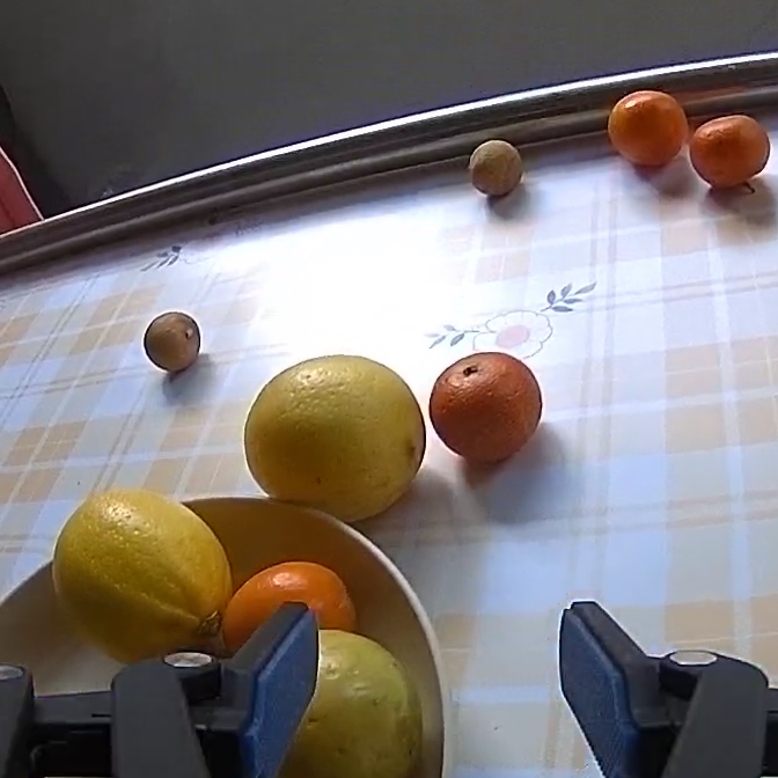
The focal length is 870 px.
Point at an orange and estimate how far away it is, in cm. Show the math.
Pixel: (298, 575)
Edges: (223, 611), (348, 592)
Size in pixels = sqrt((348 - 223)**2 + (611 - 592)**2) = 126 px
Physical size ~ 3.7 cm
Distance = focal length * physical size / size in pixels = 870 * 3.7 / 126 = 25.5 cm
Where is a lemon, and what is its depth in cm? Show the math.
Pixel: (336, 430)
Edges: (252, 406), (421, 460)
Size in pixels = sqrt((421 - 252)**2 + (460 - 406)**2) = 177 px
Physical size ~ 5.8 cm
Distance = focal length * physical size / size in pixels = 870 * 5.8 / 177 = 28.5 cm
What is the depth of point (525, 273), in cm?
36.3
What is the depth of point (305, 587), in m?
0.24
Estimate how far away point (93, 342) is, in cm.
45.3
